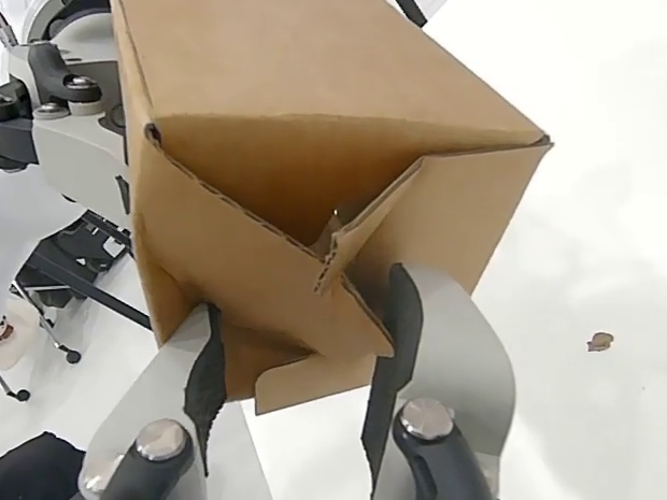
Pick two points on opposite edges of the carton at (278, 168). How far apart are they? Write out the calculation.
Physical size ~ 9.0 cm
Endpoints: (131, 184), (547, 140)
Apparent size = sqrt((547 - 131)**2 + (184 - 140)**2) = 418 px
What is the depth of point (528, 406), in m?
0.30
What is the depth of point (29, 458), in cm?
96.9
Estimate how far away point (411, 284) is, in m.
0.11
